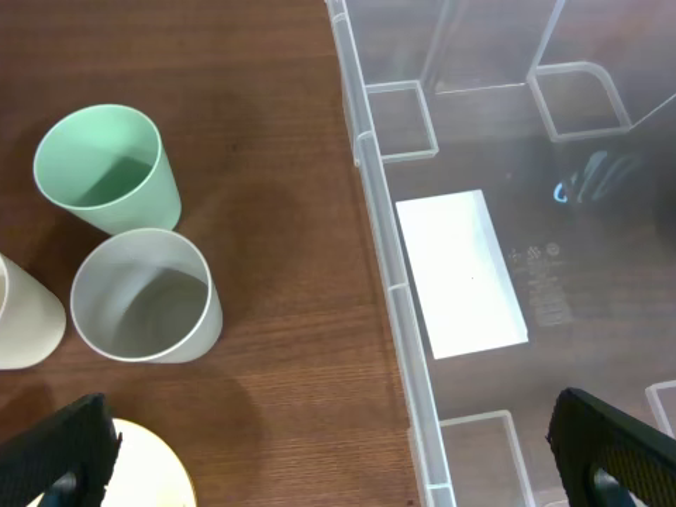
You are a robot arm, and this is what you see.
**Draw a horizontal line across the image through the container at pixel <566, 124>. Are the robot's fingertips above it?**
No.

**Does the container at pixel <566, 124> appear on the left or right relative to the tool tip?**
right

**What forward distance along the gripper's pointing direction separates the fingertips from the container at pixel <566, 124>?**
0.336 metres from the fingertips.

